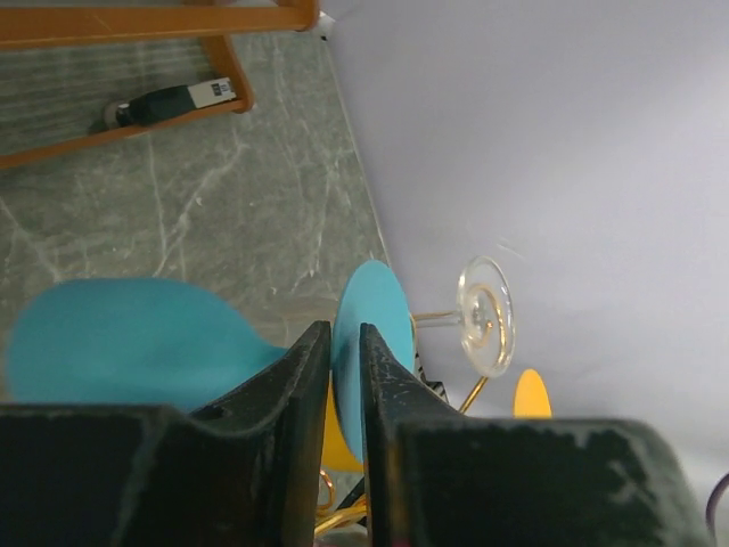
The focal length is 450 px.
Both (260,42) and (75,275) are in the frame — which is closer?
(75,275)

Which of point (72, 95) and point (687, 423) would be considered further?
point (687, 423)

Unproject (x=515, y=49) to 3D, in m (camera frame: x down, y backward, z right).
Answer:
(-0.333, -0.649, 0.224)

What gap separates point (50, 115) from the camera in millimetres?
400

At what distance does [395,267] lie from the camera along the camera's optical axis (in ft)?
2.855

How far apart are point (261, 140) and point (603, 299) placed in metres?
0.566

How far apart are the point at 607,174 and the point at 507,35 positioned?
0.822ft

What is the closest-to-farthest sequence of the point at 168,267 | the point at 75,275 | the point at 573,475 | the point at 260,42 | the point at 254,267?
1. the point at 573,475
2. the point at 75,275
3. the point at 168,267
4. the point at 254,267
5. the point at 260,42

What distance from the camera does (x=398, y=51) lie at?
0.742 metres

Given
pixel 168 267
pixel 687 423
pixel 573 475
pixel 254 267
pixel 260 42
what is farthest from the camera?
pixel 687 423

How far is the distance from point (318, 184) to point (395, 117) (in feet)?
0.678

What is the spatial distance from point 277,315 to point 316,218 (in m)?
0.168

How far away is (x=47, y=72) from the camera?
1.319ft

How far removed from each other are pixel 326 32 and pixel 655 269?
2.179 ft

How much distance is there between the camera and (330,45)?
0.800 m

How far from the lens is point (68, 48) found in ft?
1.379

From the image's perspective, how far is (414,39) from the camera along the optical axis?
0.722m

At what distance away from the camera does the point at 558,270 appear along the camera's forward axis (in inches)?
28.13

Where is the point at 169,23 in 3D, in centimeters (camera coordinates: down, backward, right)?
(-18.9, -32.8, -14.5)

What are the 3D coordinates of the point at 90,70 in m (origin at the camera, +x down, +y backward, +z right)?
(-0.203, -0.434, -0.268)

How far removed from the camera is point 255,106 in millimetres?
603

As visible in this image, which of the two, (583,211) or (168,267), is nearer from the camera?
(168,267)

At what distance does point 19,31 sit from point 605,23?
646mm
